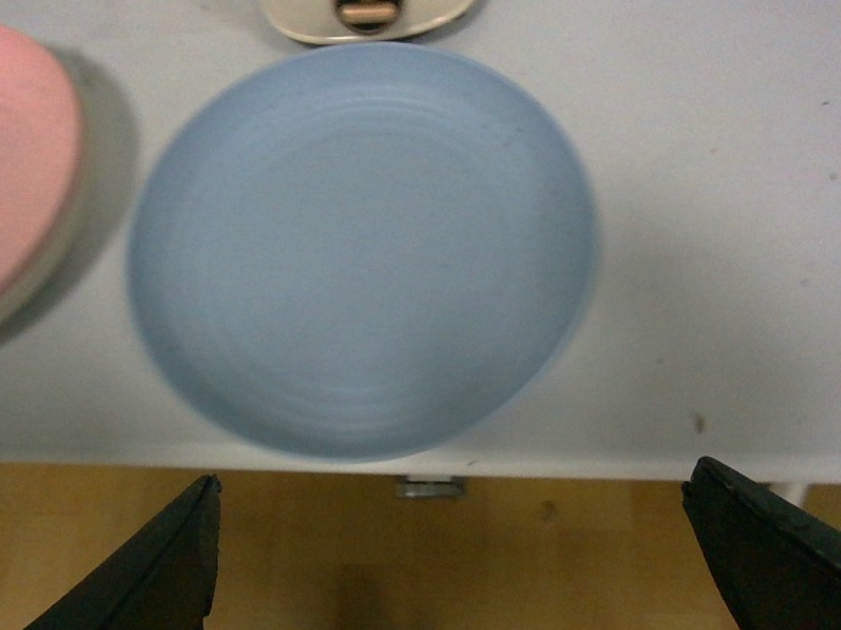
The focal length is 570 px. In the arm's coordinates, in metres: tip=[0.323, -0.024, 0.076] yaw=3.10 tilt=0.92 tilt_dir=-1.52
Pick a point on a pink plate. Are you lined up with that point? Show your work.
Pink plate: at (2, 103)
Where the gripper would land if it went straight down: (439, 540)
Offset right in the image ≈ -0.259 m
Offset up in the image ≈ 0.248 m
Image right, in the arm's axes = (cos(yaw), sin(yaw)) = (cos(3.10), sin(3.10)) = (-0.999, 0.042)
Image up, in the arm's axes = (-sin(yaw), cos(yaw)) = (-0.042, -0.999)
Move = offset right * image right + offset up * image up = -0.259 * (-0.999, 0.042) + 0.248 * (-0.042, -0.999) = (0.248, -0.259) m
New position = tip + move = (0.323, -0.024) + (0.248, -0.259) = (0.571, -0.283) m
Distance to move = sqrt(0.248^2 + (-0.259)^2) = 0.359 m
Lined up (within 0.02 m)? 0.359 >= 0.02, so no
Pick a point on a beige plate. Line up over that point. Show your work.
Beige plate: at (314, 25)
Where the gripper would land if it went straight down: (439, 540)
Offset right in the image ≈ -0.063 m
Offset up in the image ≈ 0.271 m
Image right, in the arm's axes = (cos(yaw), sin(yaw)) = (cos(3.10), sin(3.10)) = (-0.999, 0.042)
Image up, in the arm's axes = (-sin(yaw), cos(yaw)) = (-0.042, -0.999)
Move = offset right * image right + offset up * image up = -0.063 * (-0.999, 0.042) + 0.271 * (-0.042, -0.999) = (0.052, -0.273) m
New position = tip + move = (0.323, -0.024) + (0.052, -0.273) = (0.375, -0.297) m
Distance to move = sqrt(0.052^2 + (-0.273)^2) = 0.278 m
Lined up before the move (within 0.02 m)? 0.278 >= 0.02, so no
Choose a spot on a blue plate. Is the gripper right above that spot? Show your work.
Blue plate: at (361, 254)
Where the gripper would land if it went straight down: (439, 540)
Offset right in the image ≈ -0.036 m
Offset up in the image ≈ 0.136 m
Image right, in the arm's axes = (cos(yaw), sin(yaw)) = (cos(3.10), sin(3.10)) = (-0.999, 0.042)
Image up, in the arm's axes = (-sin(yaw), cos(yaw)) = (-0.042, -0.999)
Move = offset right * image right + offset up * image up = -0.036 * (-0.999, 0.042) + 0.136 * (-0.042, -0.999) = (0.030, -0.137) m
New position = tip + move = (0.323, -0.024) + (0.030, -0.137) = (0.353, -0.161) m
Distance to move = sqrt(0.030^2 + (-0.137)^2) = 0.140 m
Lined up (within 0.02 m)? 0.140 >= 0.02, so no
